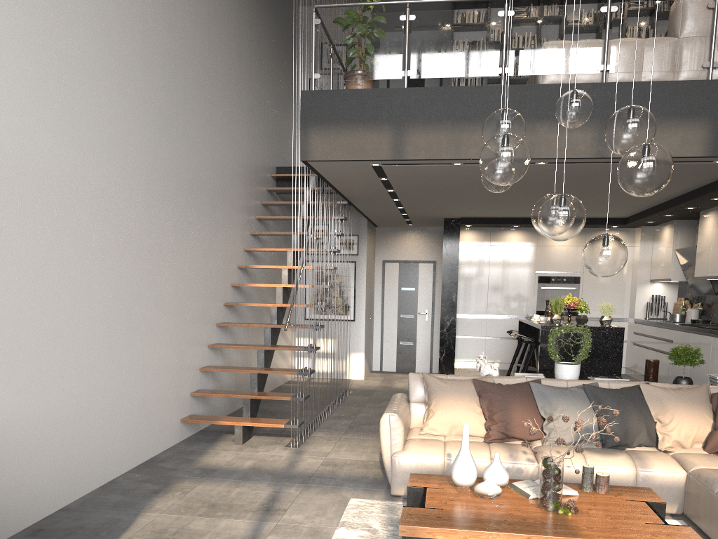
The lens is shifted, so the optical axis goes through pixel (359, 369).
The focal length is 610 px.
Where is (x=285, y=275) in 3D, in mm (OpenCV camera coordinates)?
(-879, -1127, 7359)

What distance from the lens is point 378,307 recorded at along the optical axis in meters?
11.4

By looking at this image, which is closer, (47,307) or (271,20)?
(47,307)

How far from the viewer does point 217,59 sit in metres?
6.58

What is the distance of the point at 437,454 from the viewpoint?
4384mm

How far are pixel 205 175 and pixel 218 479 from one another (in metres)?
3.30

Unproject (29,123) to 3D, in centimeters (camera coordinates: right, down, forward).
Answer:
(-199, -148, 370)

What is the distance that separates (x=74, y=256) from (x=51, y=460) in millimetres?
1384

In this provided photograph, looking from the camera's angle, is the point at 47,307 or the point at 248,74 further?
the point at 248,74

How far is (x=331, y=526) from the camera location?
12.9 feet

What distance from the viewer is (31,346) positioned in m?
3.80

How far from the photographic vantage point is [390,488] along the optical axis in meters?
4.71

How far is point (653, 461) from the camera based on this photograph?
13.9ft

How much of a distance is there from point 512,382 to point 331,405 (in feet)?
10.8

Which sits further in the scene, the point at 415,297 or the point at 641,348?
the point at 415,297

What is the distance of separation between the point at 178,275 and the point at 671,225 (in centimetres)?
674

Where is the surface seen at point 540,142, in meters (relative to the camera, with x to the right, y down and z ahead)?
(1.54, -1.92, 5.20)

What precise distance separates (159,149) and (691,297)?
7.43 meters

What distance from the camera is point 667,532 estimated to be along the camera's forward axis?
3019 millimetres

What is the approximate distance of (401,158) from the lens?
17.7 feet

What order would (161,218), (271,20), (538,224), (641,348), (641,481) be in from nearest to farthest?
(538,224)
(641,481)
(161,218)
(271,20)
(641,348)

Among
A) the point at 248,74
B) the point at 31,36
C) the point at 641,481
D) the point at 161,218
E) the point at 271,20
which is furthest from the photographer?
the point at 271,20

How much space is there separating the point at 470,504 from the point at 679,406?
221 cm
